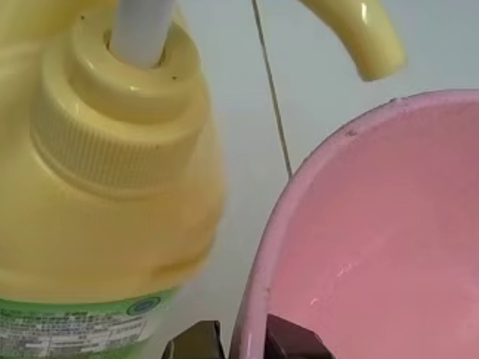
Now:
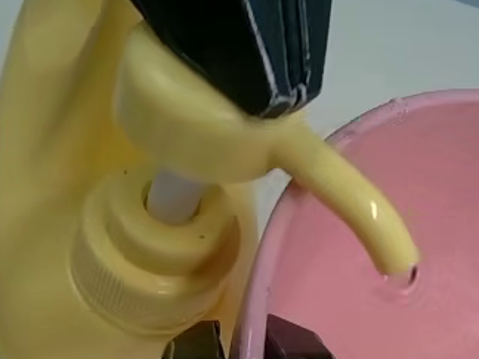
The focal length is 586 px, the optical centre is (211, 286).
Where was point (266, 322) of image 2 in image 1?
on the gripper
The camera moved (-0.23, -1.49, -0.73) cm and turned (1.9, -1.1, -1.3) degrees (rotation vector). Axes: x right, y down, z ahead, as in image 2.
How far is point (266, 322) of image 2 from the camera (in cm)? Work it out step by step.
Same point in image 1: it moves with the camera, so can't triangulate
Depth ≈ 7.9 cm
